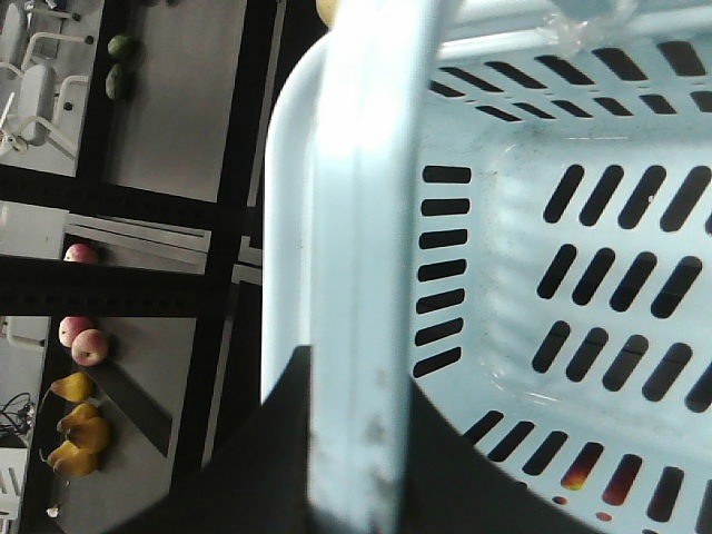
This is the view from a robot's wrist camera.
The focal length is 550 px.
- I wonder if point 450,152 is further away from the camera than point 197,285. Return a boolean.
- False
- What is the true 3D distance from point 197,285 to point 450,152? Answer in a sentence.
- They're about 0.630 metres apart.
- Of point 623,432 and point 276,367, is the latter farther from the camera? Return a boolean.
- False
- Find the distance between point 518,95 and the camera. Answer in a sentence.
- The camera is 0.225 metres from point 518,95.
- Point 183,57 is how far from the camera? Answer in a sentence.
- I'd estimate 1.190 metres.
- I want to know how far point 183,57 is from point 276,367. Tell me briefly.
- approx 1.124 metres
- If I'm looking through this camera, how far away is point 445,176? Answer in a sentence.
- It's about 0.290 metres away.
- Please give distance of point 445,176 from point 518,95. Answer in a sentence.
- They're about 0.072 metres apart.
